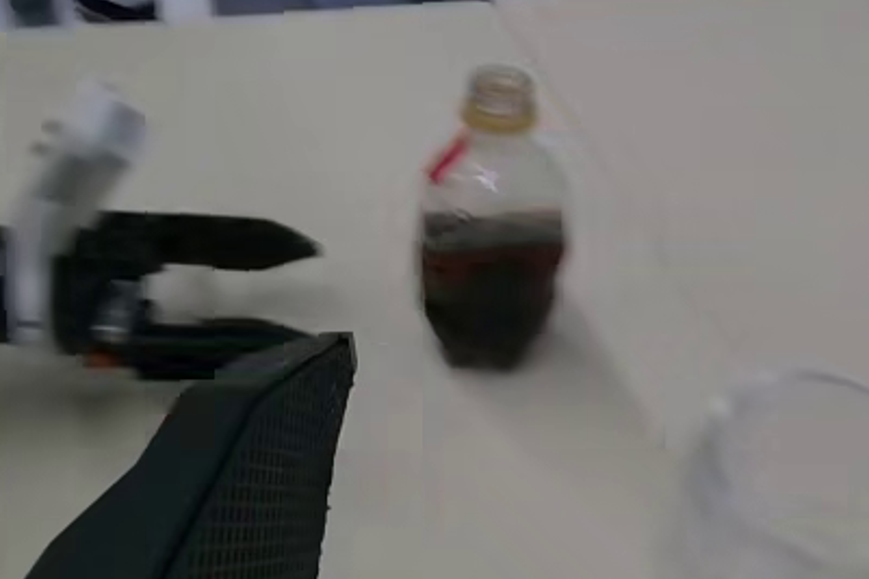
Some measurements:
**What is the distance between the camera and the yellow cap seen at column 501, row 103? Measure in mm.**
363

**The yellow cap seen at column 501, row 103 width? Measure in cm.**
2.9

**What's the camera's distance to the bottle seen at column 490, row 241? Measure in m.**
0.371

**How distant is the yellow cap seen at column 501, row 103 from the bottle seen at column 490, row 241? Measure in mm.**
59

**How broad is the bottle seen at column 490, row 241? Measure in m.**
0.064

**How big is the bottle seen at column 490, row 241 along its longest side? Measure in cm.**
14.6

